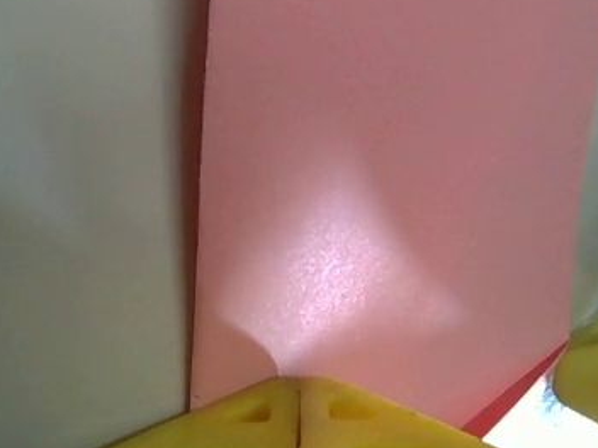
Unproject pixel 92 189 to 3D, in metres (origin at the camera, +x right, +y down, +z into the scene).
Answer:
(-0.020, -0.003, 0.063)

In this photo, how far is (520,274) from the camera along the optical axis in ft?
0.449

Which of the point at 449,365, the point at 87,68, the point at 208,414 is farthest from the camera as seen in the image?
the point at 449,365

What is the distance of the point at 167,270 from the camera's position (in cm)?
7.3

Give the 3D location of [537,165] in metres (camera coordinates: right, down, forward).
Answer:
(0.045, -0.011, 0.127)

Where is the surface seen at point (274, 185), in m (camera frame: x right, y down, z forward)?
(-0.003, -0.005, 0.080)

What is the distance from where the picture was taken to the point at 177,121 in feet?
0.220

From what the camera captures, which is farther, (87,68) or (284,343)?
(284,343)

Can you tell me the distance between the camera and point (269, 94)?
0.074 meters

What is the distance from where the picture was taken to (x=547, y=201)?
5.33 inches

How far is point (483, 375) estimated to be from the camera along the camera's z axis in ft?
0.458

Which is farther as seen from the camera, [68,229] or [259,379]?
[259,379]

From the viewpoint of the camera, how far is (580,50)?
124 mm

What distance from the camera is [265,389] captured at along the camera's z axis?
0.088 m

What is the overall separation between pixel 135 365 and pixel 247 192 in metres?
0.023

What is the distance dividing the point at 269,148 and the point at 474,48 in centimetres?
4.2

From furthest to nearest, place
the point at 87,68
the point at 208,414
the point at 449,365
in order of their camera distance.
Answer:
the point at 449,365, the point at 208,414, the point at 87,68

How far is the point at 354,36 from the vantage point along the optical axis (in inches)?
3.18

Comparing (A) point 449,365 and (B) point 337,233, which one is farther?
(A) point 449,365

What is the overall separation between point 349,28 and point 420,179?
30mm

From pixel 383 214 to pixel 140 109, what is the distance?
0.045m

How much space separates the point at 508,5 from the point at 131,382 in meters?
0.077
